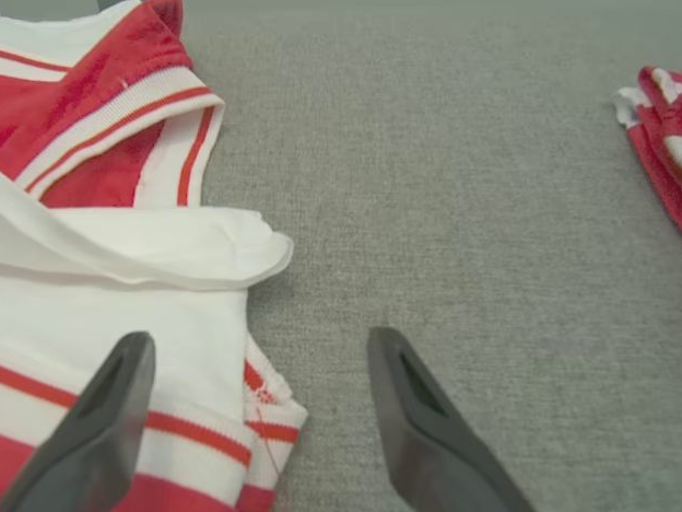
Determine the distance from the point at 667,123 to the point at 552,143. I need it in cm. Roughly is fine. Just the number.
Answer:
4
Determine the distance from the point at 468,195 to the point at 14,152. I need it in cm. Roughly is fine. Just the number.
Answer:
16
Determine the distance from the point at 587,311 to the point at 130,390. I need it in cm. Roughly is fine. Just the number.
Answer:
13
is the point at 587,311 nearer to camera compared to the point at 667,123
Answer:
Yep
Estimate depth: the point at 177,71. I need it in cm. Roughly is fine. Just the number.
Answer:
21
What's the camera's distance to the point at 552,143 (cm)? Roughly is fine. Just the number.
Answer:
23
